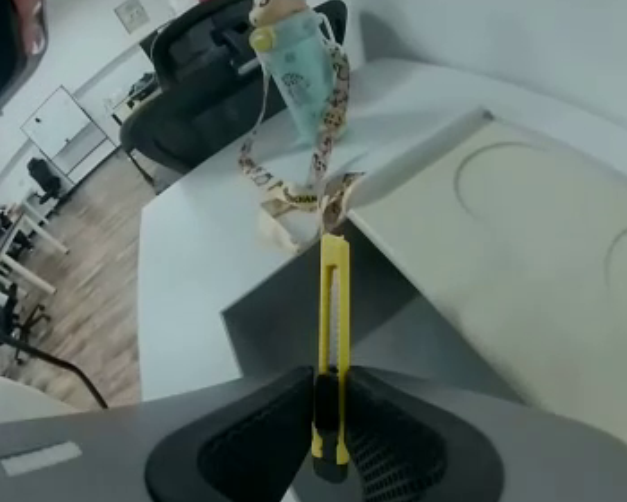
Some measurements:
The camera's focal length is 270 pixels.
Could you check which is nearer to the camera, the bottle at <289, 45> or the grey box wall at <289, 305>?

grey box wall

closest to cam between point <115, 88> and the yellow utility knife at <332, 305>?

yellow utility knife at <332, 305>

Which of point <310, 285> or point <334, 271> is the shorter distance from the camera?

point <334, 271>

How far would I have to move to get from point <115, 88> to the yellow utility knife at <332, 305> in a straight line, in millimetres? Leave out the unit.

5888

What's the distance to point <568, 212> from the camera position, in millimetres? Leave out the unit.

108

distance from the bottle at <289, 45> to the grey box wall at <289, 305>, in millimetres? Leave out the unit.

264

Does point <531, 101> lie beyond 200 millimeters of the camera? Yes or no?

yes

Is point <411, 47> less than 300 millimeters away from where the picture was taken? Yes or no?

no

